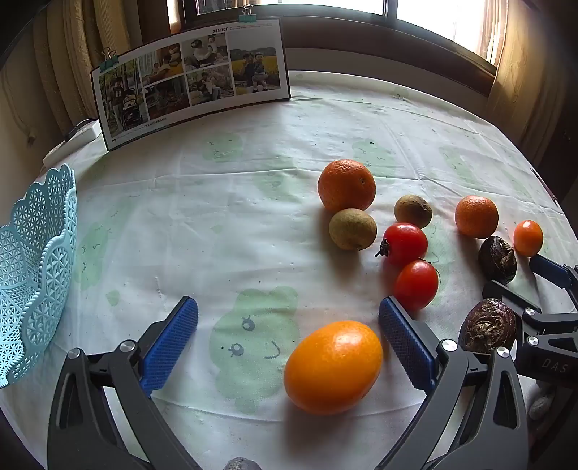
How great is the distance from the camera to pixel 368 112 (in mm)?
267

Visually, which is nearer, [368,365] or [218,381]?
[368,365]

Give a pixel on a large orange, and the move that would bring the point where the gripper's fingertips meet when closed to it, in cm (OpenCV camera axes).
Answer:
(346, 185), offset (3.7, -6.6, 0.0)

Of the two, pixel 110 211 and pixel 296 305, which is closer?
pixel 296 305

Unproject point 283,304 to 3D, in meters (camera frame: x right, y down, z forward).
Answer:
(-0.002, 0.036, 0.113)

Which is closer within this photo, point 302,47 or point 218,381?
point 218,381

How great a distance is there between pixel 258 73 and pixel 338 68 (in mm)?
432

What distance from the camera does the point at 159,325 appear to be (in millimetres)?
80

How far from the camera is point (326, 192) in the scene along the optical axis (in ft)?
0.450

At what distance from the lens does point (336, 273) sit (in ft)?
0.409

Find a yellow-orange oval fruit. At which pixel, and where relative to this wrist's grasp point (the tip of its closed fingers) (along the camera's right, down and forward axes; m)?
(332, 366), offset (0.016, 0.010, -0.064)

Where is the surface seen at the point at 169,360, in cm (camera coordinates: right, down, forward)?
(-5.0, 5.3, 7.4)

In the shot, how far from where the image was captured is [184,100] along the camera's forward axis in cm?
24.5

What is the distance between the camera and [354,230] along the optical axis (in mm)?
119

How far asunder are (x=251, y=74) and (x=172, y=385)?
0.353 meters

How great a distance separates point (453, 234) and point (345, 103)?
0.812ft

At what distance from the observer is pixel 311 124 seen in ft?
0.770

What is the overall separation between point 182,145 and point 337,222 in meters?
0.200

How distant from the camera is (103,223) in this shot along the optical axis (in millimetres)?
152
